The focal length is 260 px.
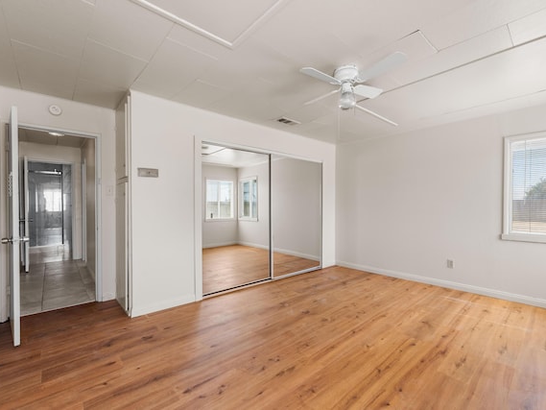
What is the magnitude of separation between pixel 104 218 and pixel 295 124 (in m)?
3.04

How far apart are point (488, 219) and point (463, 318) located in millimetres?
1568

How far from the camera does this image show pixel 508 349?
2.32m

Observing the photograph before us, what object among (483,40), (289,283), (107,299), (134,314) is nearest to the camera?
(483,40)

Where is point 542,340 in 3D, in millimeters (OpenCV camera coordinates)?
(2591, 1300, 2455)

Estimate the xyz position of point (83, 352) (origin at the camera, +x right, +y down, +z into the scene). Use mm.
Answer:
(-1647, 1291, 2333)

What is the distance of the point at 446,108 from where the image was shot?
3.41m

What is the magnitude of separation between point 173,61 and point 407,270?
4544mm

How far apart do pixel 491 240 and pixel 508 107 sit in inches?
71.1

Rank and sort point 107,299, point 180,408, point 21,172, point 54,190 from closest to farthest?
1. point 180,408
2. point 107,299
3. point 21,172
4. point 54,190

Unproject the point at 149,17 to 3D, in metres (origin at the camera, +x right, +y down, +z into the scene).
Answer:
(-0.86, -1.30, 1.85)

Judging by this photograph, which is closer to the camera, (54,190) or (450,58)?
(450,58)

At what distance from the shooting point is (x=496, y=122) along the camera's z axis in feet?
11.8

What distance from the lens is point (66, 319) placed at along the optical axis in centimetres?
301

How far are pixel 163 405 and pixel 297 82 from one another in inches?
116

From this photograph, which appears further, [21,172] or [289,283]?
[21,172]

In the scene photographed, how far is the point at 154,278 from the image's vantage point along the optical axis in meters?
3.19

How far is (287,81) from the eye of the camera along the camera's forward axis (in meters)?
2.73

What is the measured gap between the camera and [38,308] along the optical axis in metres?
3.30

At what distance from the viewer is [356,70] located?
2.39 meters

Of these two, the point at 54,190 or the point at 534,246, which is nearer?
the point at 534,246

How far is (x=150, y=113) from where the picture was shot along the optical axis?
3167mm

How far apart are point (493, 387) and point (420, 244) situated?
274 centimetres
